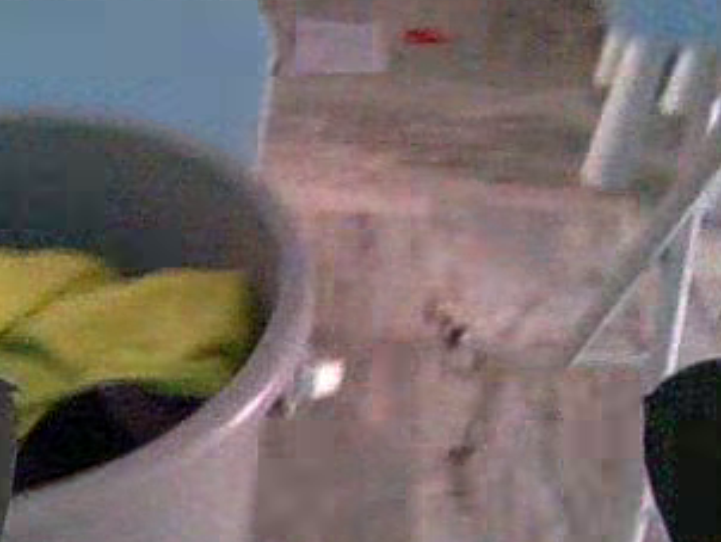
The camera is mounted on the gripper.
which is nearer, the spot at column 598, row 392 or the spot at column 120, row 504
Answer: the spot at column 120, row 504
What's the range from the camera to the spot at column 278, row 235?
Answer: roughly 47.5cm
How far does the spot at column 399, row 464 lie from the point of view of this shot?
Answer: roughly 116.9cm
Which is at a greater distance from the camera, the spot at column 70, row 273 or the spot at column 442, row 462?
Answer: the spot at column 442, row 462
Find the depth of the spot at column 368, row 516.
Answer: roughly 109.9cm
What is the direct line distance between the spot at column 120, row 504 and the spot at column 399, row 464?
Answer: roughly 86.0cm
